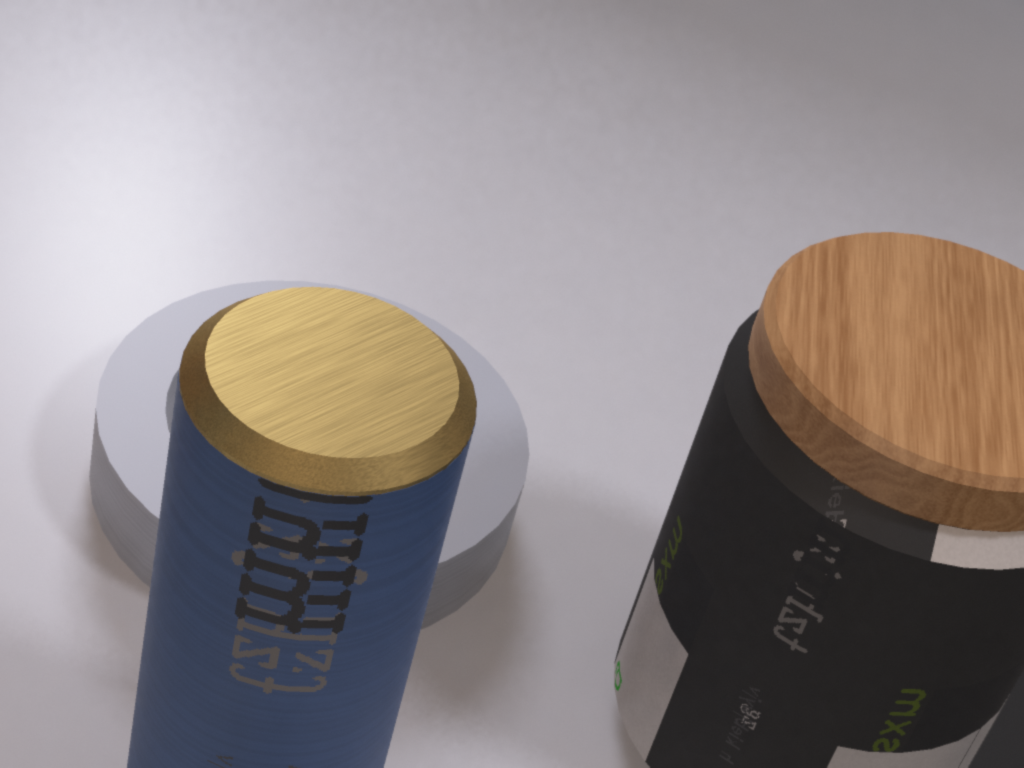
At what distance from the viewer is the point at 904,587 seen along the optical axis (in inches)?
15.50

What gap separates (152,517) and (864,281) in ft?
0.570

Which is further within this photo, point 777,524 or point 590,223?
point 590,223

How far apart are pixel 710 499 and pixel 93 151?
26.8 centimetres

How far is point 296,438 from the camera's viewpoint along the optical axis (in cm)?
33.2

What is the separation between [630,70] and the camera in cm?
70.5

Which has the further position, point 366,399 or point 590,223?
point 590,223

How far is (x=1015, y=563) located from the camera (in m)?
0.392

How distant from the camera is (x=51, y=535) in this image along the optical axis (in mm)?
484

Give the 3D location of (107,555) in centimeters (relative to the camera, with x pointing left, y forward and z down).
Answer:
(9.9, 48.3, 4.2)

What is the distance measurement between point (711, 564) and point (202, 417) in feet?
0.438

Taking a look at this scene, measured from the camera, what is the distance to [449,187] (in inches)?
24.74

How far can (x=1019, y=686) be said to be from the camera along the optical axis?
1.686 metres

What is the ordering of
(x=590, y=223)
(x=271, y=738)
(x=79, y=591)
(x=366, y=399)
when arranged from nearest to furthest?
(x=366, y=399)
(x=271, y=738)
(x=79, y=591)
(x=590, y=223)

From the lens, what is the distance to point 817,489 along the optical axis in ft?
1.291

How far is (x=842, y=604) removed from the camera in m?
0.401

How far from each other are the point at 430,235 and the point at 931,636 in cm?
25.2

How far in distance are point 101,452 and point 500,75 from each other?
258mm

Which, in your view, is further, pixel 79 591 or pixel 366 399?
pixel 79 591

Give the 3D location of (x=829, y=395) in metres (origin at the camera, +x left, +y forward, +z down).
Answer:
(-0.062, 0.388, 0.002)

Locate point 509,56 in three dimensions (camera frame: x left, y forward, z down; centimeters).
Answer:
(0.1, 69.5, -11.5)

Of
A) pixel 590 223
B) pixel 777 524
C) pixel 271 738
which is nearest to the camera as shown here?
pixel 271 738

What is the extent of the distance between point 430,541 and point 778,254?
12.18 inches
